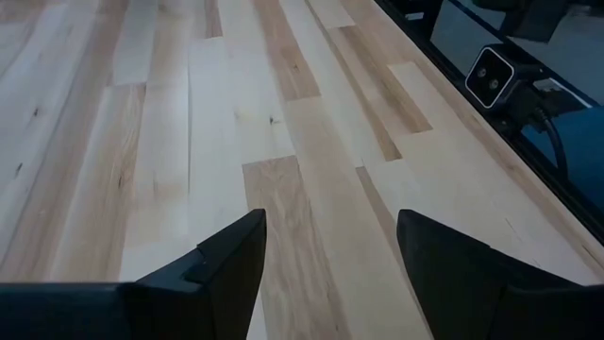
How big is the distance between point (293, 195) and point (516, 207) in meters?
0.167

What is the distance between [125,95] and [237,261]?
1.010 ft

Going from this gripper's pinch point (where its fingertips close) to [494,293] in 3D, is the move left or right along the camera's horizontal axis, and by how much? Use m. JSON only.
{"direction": "right", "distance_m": 0.027}

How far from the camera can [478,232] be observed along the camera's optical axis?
213mm

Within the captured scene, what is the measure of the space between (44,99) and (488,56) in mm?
433

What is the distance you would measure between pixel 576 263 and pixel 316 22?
37.9cm

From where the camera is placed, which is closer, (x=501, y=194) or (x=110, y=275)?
(x=110, y=275)

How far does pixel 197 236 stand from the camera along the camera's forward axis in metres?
0.212

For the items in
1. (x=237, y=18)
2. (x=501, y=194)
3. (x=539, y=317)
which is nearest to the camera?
(x=539, y=317)

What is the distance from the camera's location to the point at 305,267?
0.198 meters

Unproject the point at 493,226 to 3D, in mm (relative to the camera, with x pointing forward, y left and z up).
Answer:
(216, -134, -38)

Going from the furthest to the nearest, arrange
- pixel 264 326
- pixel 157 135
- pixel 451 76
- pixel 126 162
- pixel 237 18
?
pixel 237 18
pixel 451 76
pixel 157 135
pixel 126 162
pixel 264 326

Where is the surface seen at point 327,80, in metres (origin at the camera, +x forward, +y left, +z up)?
(0.329, -0.025, 0.099)

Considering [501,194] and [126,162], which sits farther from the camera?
[126,162]

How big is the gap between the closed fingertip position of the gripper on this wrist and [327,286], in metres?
0.096

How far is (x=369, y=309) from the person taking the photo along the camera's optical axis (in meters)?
0.182

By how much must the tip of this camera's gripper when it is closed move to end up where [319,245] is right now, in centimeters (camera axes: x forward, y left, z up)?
(9.9, 0.0, -3.0)

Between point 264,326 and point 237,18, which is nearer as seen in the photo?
point 264,326

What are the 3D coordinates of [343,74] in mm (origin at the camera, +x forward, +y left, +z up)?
(337, -42, 109)

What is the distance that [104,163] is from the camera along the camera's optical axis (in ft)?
0.836

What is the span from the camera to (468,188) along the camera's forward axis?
23.7 cm

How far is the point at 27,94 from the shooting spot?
314 millimetres

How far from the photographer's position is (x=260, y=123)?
0.287 meters

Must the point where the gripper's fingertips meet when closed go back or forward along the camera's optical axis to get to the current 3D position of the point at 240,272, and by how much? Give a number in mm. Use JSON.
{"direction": "back", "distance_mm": 31}

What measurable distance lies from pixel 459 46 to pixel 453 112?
124mm

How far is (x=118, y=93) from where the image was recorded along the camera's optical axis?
31.5 centimetres

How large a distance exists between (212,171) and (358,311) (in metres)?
0.152
